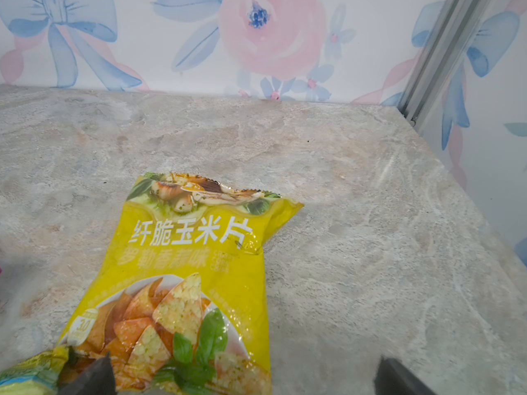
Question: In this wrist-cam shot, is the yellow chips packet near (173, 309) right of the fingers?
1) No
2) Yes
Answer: 1

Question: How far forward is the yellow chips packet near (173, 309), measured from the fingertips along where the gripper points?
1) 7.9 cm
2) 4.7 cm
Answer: 2

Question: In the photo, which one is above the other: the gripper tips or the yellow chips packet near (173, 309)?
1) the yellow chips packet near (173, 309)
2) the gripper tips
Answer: 1

